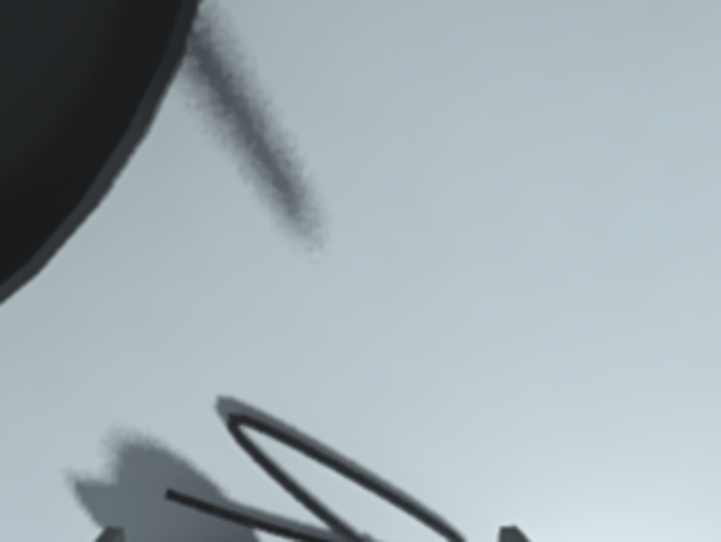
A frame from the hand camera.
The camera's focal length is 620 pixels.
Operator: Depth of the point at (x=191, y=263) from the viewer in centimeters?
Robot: 17.0
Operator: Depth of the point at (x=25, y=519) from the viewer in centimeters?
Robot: 17.9
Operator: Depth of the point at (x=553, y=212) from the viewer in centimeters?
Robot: 17.4
